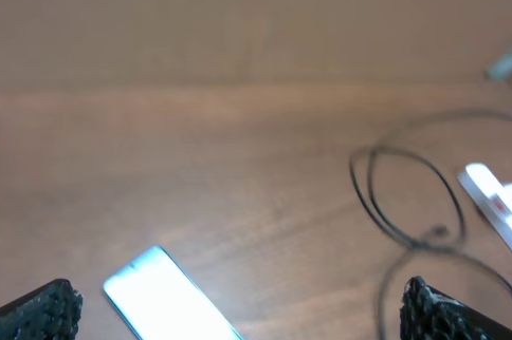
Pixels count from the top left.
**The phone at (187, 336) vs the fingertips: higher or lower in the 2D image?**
lower

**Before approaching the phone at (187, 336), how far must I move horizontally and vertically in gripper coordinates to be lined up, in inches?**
left 2.2 inches, down 8.9 inches

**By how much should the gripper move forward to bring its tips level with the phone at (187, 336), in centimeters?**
16.9 centimeters

